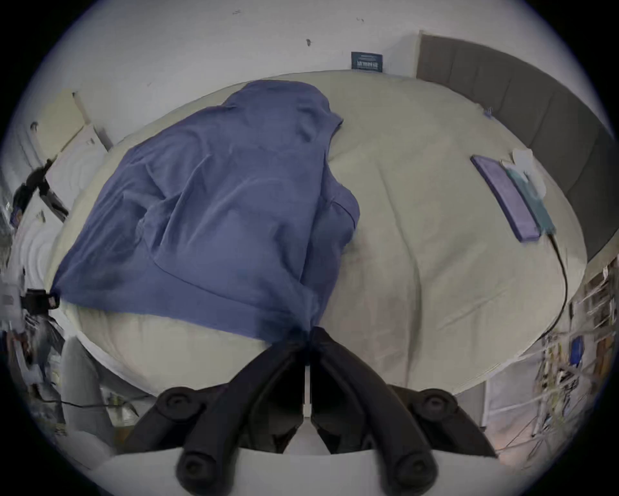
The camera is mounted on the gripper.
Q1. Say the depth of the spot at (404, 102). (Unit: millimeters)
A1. 285 millimeters

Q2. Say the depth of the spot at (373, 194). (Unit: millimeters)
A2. 164 millimeters

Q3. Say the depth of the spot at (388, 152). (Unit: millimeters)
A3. 195 millimeters

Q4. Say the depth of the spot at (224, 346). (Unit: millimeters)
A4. 126 millimeters

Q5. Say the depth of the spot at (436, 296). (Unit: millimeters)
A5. 115 millimeters

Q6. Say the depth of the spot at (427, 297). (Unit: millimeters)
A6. 116 millimeters

